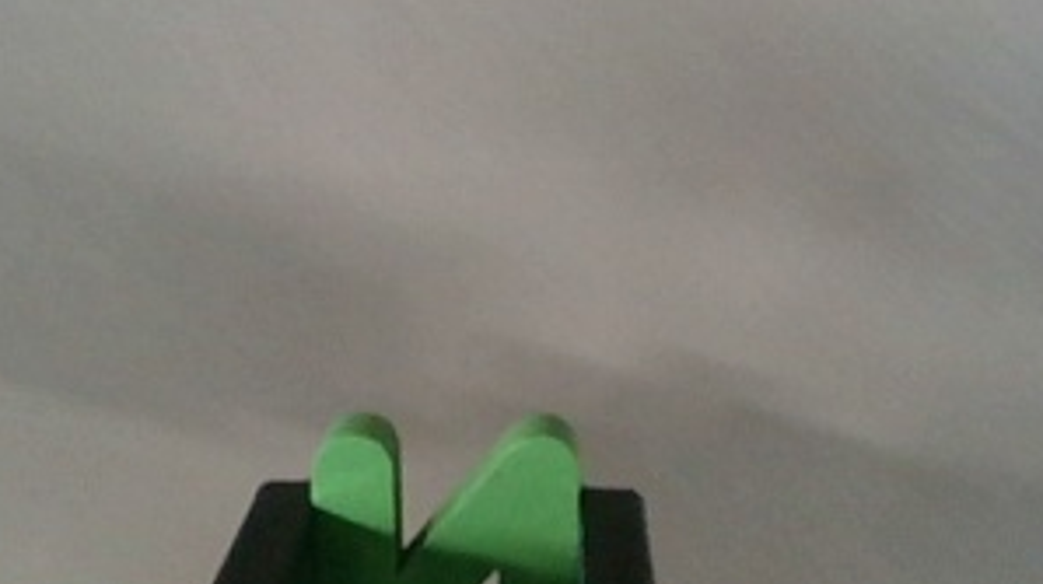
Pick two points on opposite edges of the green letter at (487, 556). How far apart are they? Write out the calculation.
Real size ~ 2.9 cm
Opposite edges: (320, 556), (582, 556)
Apparent size = 582 - 320 = 262 px
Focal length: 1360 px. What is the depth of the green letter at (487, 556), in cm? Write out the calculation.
Depth = focal length * real size / apparent size = 1360 * 2.9 / 262 = 15.1 cm
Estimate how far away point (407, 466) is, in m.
0.205
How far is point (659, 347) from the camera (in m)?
0.201
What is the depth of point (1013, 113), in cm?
19.4
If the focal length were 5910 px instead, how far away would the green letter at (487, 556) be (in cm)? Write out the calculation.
Depth = focal length * real size / apparent size = 5910 * 2.9 / 262 = 65.4 cm
